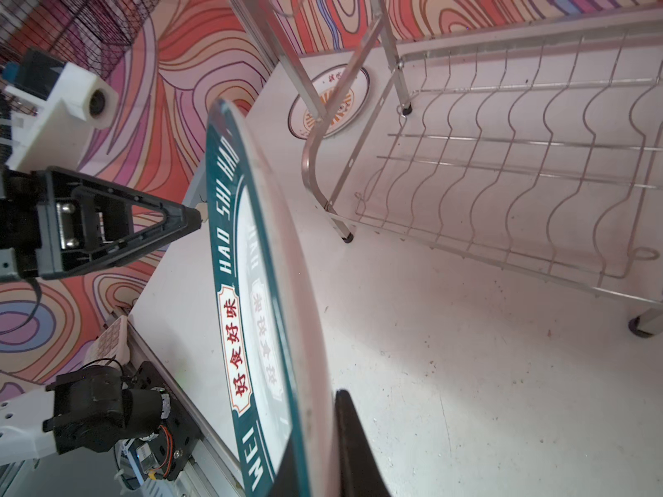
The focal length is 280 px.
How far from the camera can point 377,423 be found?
1.018 feet

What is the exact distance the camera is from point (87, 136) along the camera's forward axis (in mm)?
211

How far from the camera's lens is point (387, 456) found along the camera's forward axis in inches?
11.60

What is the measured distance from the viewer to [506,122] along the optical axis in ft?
1.248

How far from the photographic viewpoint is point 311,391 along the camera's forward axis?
6.2cm

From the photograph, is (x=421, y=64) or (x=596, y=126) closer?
(x=596, y=126)

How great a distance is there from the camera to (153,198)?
7.65 inches

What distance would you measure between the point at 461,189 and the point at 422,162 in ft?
0.236

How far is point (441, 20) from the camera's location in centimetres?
51.5

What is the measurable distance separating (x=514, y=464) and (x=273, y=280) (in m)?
0.305

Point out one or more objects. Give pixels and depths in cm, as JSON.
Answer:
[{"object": "plate", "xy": [250, 258], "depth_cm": 17.3}]

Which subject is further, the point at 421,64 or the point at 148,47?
the point at 148,47

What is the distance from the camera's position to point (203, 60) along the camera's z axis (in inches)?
25.59

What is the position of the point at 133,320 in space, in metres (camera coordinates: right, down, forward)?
(-0.424, 0.145, 0.582)

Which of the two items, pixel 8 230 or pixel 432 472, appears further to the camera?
pixel 432 472

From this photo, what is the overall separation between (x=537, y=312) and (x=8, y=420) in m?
0.581

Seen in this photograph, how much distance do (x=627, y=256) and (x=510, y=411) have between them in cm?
17.7

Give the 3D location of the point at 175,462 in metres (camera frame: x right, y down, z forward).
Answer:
(-0.223, 0.287, 0.390)
